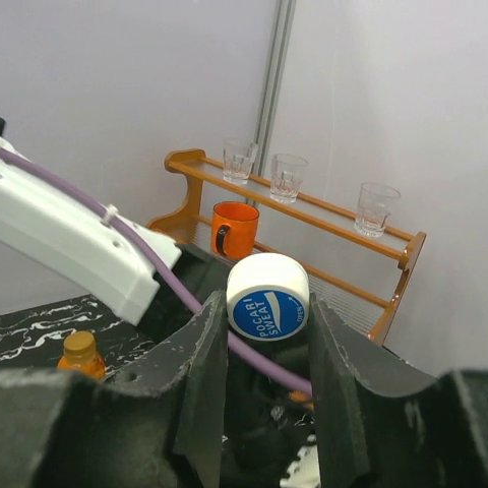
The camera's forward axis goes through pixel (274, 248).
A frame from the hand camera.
**Hey, could you tell me where the mug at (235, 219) sits relative to the gripper camera? Give me x, y, z in millimeters, with the axes defined as x right, y down, z forward.**
-75, -56, 765

**Using the camera axes x right, y down, z forward, what are the x, y, z coordinates of the bottle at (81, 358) in millimeters?**
-264, 151, 542

**Measured from the camera, what are the coordinates of the blue label along x right, y down, z forward? Please use millimeters.**
-2, 22, 130

